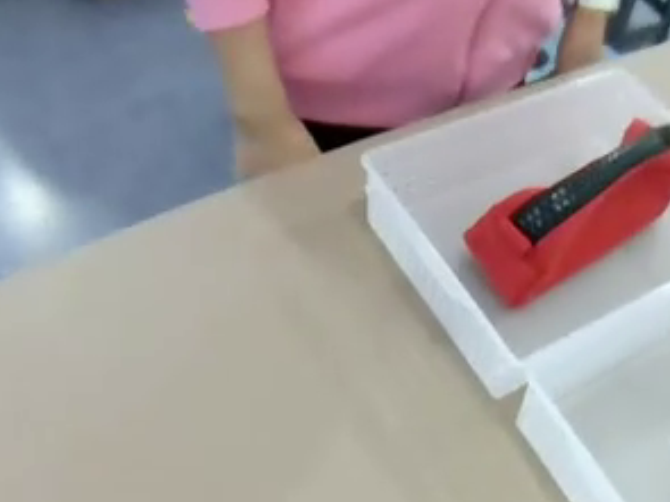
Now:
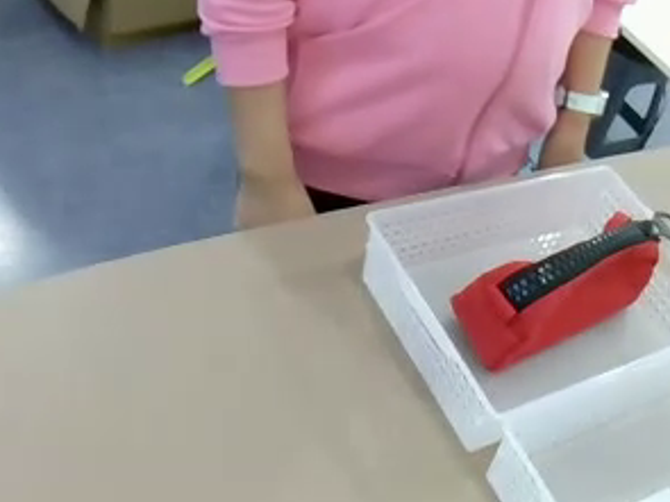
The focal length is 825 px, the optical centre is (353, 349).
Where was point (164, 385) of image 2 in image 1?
[166, 365]
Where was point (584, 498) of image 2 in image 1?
[623, 437]
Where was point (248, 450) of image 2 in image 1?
[259, 425]
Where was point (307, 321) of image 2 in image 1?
[311, 276]
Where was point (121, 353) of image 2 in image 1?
[118, 336]
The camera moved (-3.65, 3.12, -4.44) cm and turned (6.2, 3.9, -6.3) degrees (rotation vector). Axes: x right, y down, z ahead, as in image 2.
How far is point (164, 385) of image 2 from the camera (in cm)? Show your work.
Match in image 1: (166, 365)
Lens distortion: small
Without the rotation = (166, 365) rotated by (-6.2, -3.9, 6.3) degrees = (99, 431)
Shift in x = 99 − 164 = -65 px
Pixels from centre = 99 − 353 = -254 px
Depth = (focal length × move right − pixels from centre × move ahead) / shift = (825 × (-3.65) − (-254) × (-4.44)) / (-65) = (-3011.25 − 1127.76) / (-65) = -4139.01 / (-65) = 63.7 cm
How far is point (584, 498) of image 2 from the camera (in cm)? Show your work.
Match in image 1: (623, 437)
Lens distortion: too large to triangulate
Depth by eye ≈ 65.2 cm
